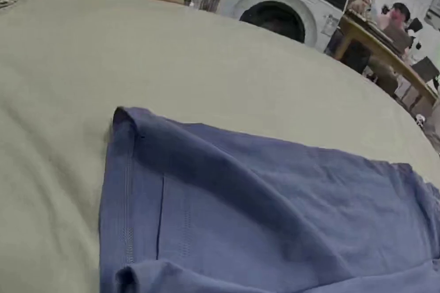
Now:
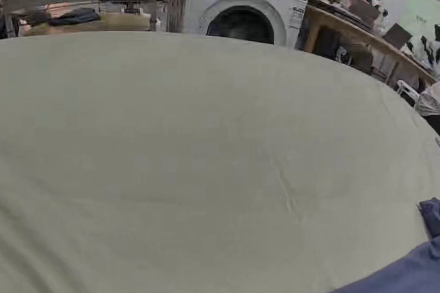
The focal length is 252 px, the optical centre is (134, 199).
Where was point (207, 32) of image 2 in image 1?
[240, 19]
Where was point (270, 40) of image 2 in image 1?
[301, 40]
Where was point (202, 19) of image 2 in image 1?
[237, 6]
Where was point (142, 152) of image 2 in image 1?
[164, 100]
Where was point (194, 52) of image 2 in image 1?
[225, 31]
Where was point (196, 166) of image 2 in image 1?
[214, 123]
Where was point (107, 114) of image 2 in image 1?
[133, 64]
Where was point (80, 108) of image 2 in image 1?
[107, 54]
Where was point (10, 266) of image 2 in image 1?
[15, 179]
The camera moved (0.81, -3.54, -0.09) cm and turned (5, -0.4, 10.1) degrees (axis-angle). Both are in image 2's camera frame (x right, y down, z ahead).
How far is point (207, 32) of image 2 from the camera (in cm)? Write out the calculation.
Match in image 1: (240, 19)
Lens distortion: too large to triangulate
Estimated depth ~ 95.5 cm
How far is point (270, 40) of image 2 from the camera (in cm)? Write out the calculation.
Match in image 1: (301, 40)
Lens distortion: too large to triangulate
Estimated depth ~ 96.0 cm
